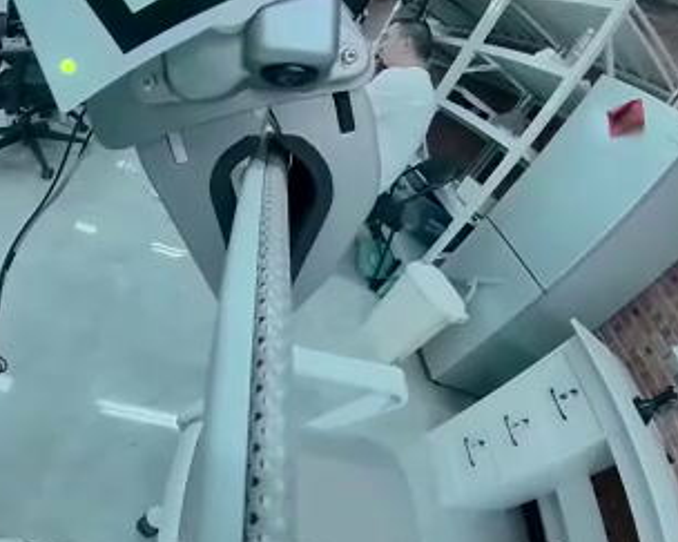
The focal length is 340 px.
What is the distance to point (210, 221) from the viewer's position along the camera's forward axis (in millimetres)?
140

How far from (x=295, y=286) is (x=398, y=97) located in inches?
64.92

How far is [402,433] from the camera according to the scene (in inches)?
50.74

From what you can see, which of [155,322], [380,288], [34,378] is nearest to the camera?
[34,378]

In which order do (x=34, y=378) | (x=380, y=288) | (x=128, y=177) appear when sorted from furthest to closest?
(x=380, y=288) > (x=128, y=177) > (x=34, y=378)

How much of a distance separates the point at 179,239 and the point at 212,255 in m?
1.411

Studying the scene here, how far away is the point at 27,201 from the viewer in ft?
3.679

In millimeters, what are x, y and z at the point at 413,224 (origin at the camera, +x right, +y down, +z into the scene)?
(485, -309, 2333)

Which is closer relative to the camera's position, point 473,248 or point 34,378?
point 34,378

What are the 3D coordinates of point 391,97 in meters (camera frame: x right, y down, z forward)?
(0.254, -0.778, 1.567)

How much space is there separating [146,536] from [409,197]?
1.775 m

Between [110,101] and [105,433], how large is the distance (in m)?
0.886

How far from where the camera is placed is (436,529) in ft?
3.387

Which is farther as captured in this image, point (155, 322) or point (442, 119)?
point (442, 119)

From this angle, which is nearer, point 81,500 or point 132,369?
point 81,500

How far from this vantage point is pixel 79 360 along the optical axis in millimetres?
760

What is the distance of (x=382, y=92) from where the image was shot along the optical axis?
1546 mm

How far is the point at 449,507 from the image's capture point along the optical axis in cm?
113.7

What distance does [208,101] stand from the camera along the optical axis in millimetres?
119

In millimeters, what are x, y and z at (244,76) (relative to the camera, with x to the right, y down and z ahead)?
(-29, -69, 114)

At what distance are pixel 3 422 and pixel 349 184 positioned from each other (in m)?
0.983

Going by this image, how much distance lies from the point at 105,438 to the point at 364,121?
3.008 feet

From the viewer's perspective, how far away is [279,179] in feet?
0.430
